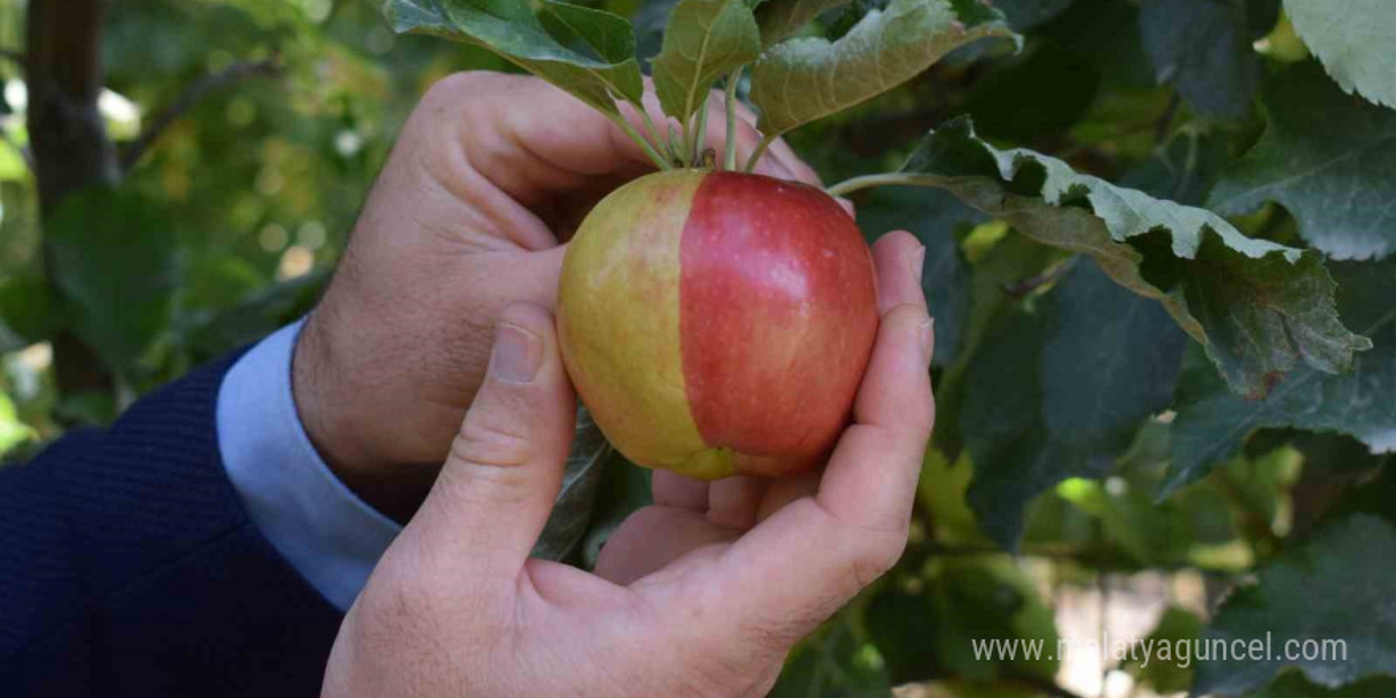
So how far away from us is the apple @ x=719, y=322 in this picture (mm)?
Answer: 477 mm
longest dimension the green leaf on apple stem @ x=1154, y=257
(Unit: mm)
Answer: 115 mm
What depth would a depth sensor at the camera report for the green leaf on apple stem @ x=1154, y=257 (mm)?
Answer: 484 mm
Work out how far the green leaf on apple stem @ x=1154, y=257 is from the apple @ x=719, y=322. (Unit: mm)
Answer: 105 mm
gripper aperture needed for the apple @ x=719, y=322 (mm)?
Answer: 75 mm
